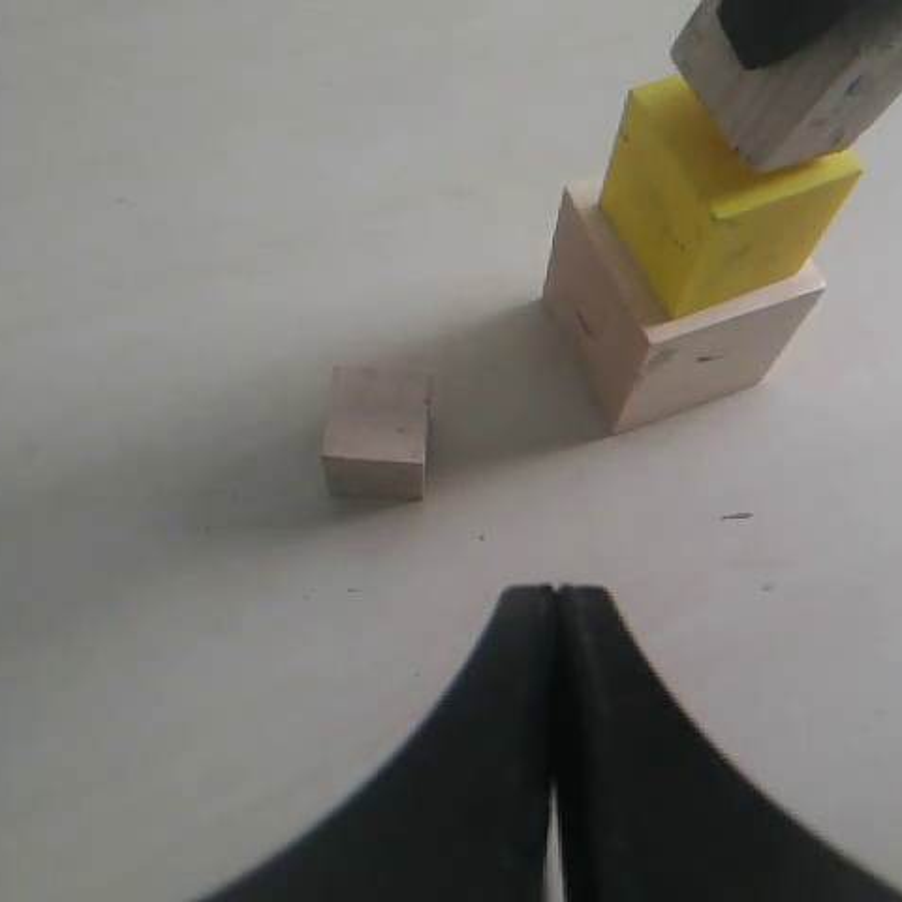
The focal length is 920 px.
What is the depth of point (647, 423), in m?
0.412
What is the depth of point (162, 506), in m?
0.369
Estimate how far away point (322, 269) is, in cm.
43.1
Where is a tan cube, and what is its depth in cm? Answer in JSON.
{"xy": [653, 365], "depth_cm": 35.8}
